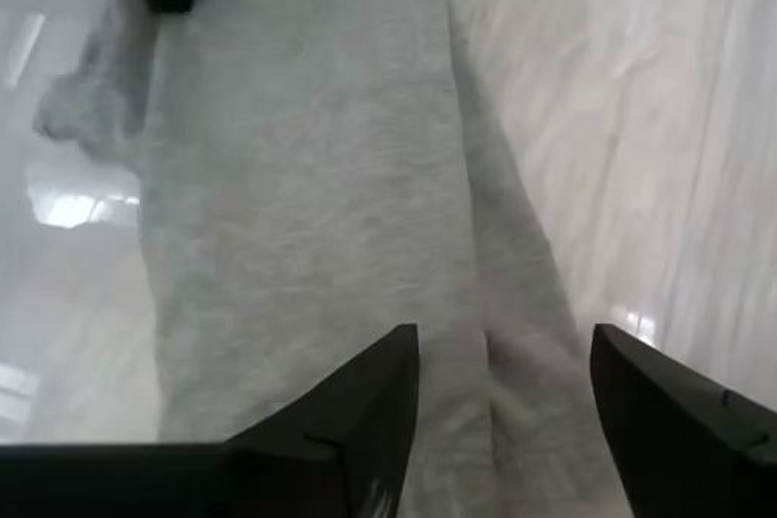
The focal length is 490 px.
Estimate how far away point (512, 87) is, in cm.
15.4
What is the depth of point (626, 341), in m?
0.096
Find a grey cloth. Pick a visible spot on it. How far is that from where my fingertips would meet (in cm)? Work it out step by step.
Where the fingertips would meet: at (504, 348), depth ≈ 10.9 cm
Grey cloth: at (339, 222), depth ≈ 14.4 cm
Ahead = object depth - fingertip depth = 14.4 - 10.9 = 3.5 cm
Right of the fingertips ≈ -4.5 cm
Down from the fingertips ≈ -3.1 cm
Straight-line distance = √(ahead² + right² + down²) = √(3.5² + (-4.5)² + (-3.1)²) = 6.5 cm
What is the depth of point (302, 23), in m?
0.161
